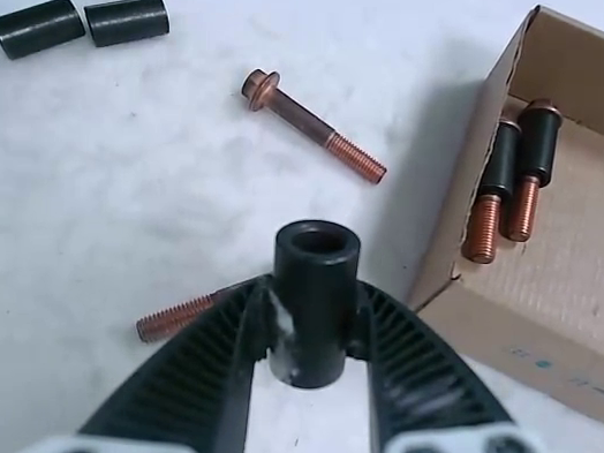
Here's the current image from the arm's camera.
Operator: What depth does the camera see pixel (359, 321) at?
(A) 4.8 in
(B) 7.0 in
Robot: (A) 4.8 in
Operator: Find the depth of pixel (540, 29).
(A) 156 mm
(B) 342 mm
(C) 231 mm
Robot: (C) 231 mm
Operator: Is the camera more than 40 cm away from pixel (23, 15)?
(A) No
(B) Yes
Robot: (A) No
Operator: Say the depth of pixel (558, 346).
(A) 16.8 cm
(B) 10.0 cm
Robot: (A) 16.8 cm
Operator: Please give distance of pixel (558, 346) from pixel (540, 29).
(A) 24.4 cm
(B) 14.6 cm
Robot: (B) 14.6 cm
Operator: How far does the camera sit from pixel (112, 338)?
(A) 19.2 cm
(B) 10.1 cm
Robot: (A) 19.2 cm
